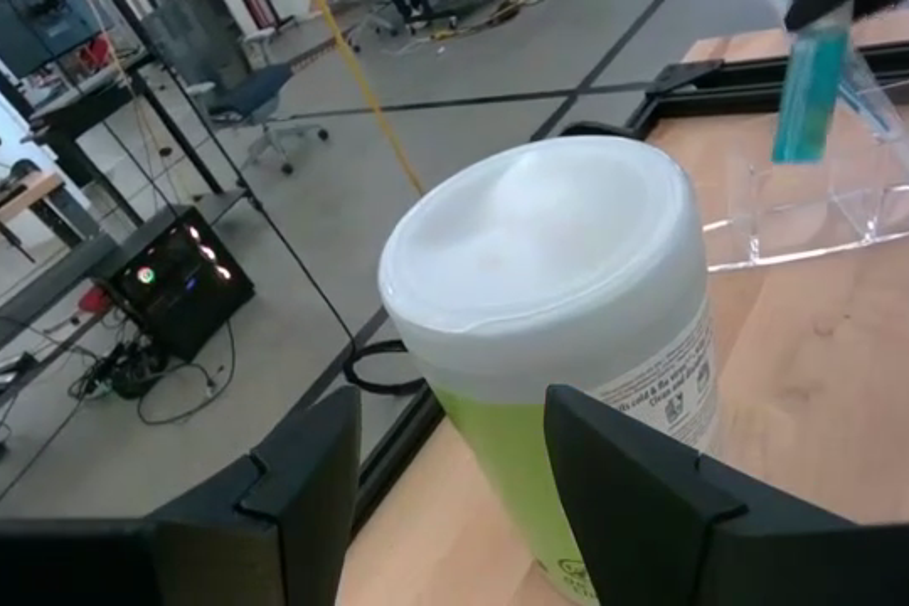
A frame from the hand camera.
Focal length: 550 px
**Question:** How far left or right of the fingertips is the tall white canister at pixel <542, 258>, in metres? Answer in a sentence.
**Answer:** Measured sideways from the fingers, the position of the tall white canister at pixel <542, 258> is 0.032 m right.

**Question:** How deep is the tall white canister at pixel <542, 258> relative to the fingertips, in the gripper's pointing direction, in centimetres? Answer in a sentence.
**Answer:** To be level with the tall white canister at pixel <542, 258>, the gripper must still advance 6.0 cm.

